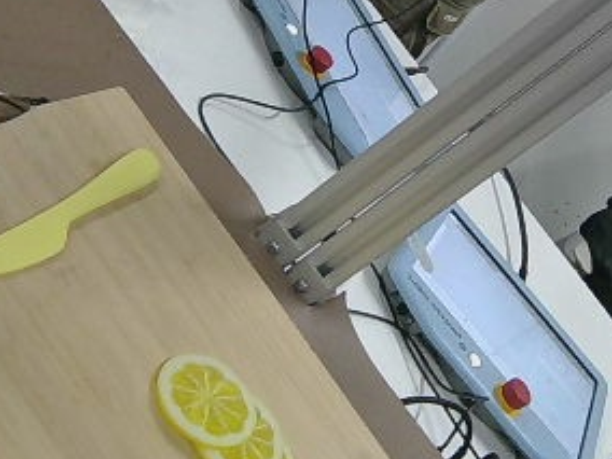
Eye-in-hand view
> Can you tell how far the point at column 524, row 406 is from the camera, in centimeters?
approximately 95.7 centimeters
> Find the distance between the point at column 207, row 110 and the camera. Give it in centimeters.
approximately 93.9 centimeters
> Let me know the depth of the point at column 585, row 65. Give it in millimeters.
approximately 566 millimeters
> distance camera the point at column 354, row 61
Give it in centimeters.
approximately 114.7 centimeters
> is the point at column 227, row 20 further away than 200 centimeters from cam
no
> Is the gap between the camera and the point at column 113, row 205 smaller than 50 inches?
yes
